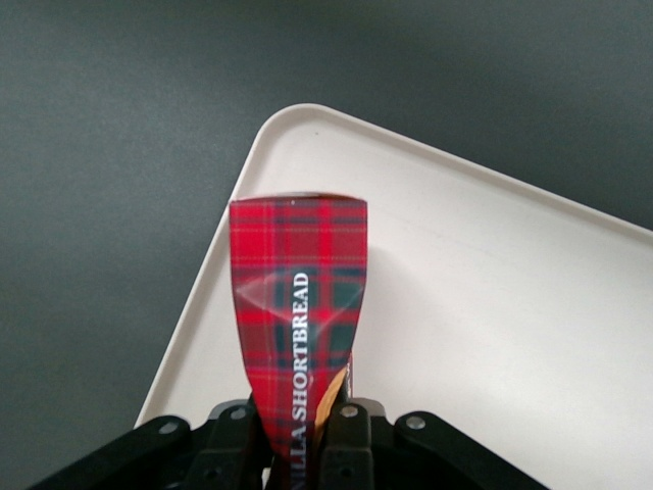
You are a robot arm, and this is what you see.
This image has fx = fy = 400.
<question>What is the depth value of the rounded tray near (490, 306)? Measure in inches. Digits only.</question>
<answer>9.8</answer>
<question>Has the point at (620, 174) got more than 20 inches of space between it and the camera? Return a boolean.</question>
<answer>false</answer>
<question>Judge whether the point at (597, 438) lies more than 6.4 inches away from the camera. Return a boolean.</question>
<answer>true</answer>
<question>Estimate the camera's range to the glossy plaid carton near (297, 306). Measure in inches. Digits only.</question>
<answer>5.0</answer>
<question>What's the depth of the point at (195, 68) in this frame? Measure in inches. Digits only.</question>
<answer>10.4</answer>
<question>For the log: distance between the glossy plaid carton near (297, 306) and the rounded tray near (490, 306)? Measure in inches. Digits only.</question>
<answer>6.6</answer>
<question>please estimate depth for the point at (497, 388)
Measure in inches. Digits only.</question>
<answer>9.6</answer>
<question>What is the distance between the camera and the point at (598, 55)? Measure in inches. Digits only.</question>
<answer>10.5</answer>
